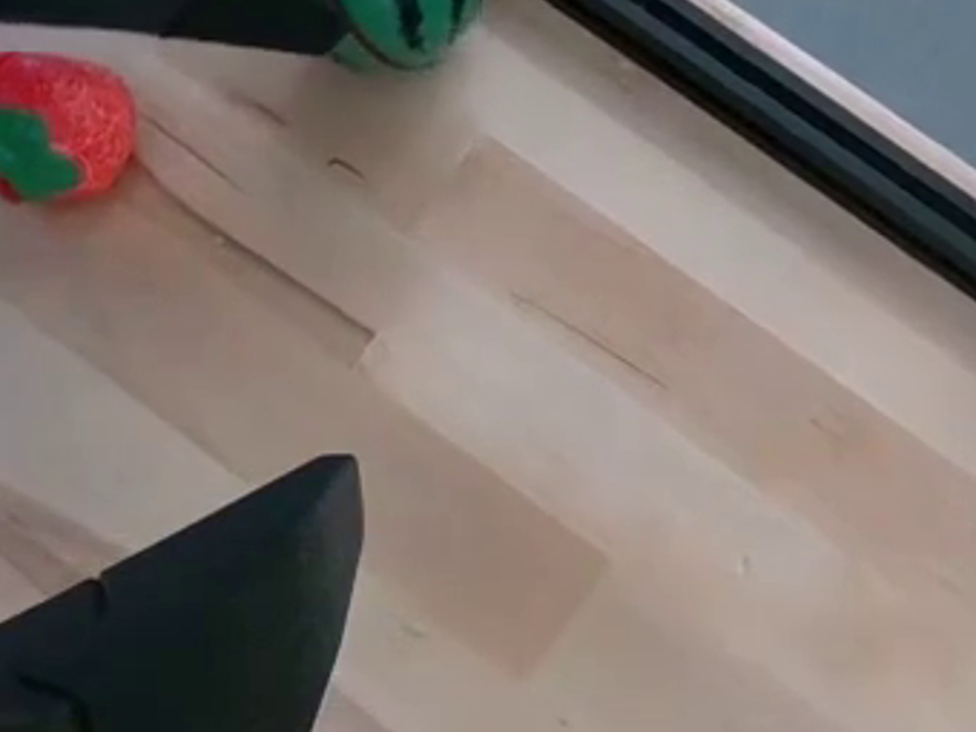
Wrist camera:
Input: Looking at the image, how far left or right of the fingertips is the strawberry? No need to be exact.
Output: 17 cm left
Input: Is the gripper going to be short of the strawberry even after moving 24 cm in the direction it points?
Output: no
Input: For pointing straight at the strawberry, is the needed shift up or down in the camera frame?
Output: up
